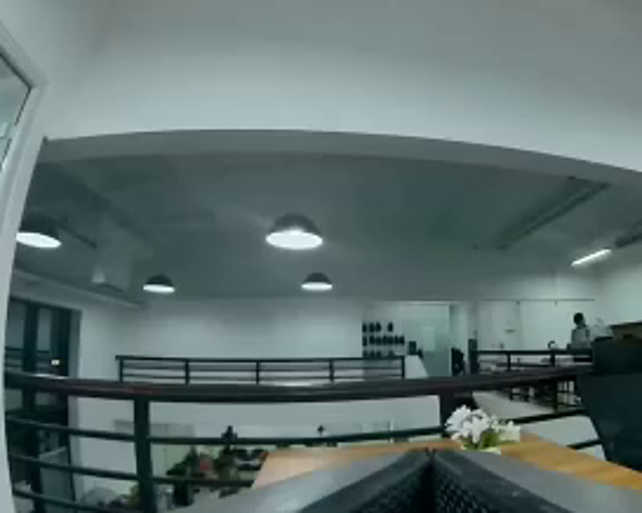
> Need depth of pixel x=172, y=398 from the camera.
5.1 feet
> How far is pixel x=342, y=351 from where the picture was taken?
21.8 feet
> From the camera, how far is pixel x=283, y=41?
6.5 feet
> Out of pixel x=243, y=12 and pixel x=149, y=354, which is closer in?
pixel x=243, y=12
> Estimate the distance between the camera and pixel x=344, y=132.
5.9 feet
> Tell me the distance from the camera to pixel x=386, y=97.
6.0 feet
